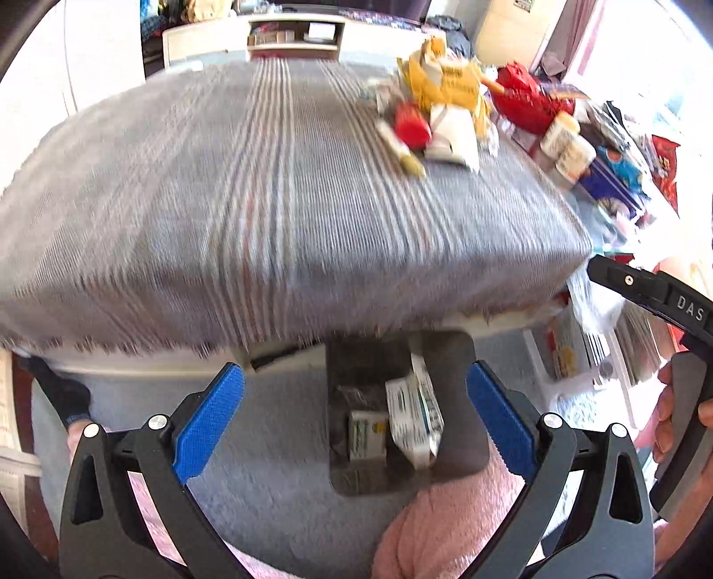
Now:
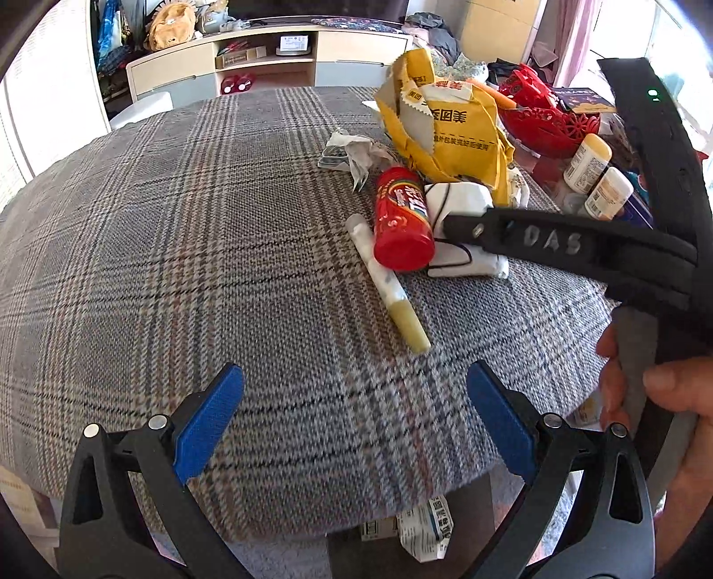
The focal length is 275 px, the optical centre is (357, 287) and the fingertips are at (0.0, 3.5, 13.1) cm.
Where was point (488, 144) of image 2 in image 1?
[474, 90]
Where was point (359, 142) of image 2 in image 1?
[384, 85]
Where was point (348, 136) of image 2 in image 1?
[377, 81]
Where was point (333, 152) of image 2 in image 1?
[365, 95]
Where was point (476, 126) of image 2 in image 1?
[467, 78]
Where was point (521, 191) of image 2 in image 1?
[491, 129]
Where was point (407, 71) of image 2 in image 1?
[430, 46]
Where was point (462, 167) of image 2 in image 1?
[456, 100]
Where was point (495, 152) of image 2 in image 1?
[477, 97]
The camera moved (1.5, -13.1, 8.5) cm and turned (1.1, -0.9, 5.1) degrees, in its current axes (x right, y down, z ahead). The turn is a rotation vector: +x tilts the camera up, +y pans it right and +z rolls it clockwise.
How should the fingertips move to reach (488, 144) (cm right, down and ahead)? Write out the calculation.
In image 1: (474, 90)
Lens distortion: too large to triangulate
Depth by eye ~ 14.2 cm
Right of the camera ~ 8.3 cm
Down from the camera ~ -9.0 cm
Offset = (right, down, depth) - fingertips = (8.3, -9.0, 14.2) - (0.0, 3.5, 13.1) = (8.3, -12.5, 1.1) cm
Is that point where the fingertips would close? no
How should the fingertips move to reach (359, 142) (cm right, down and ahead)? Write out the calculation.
In image 1: (384, 85)
Lens distortion: too large to triangulate
Depth by eye ~ 18.0 cm
Right of the camera ~ 0.2 cm
Down from the camera ~ -10.5 cm
Offset = (right, down, depth) - fingertips = (0.2, -10.5, 18.0) - (0.0, 3.5, 13.1) = (0.2, -14.0, 4.9) cm
Is that point where the fingertips would close? no
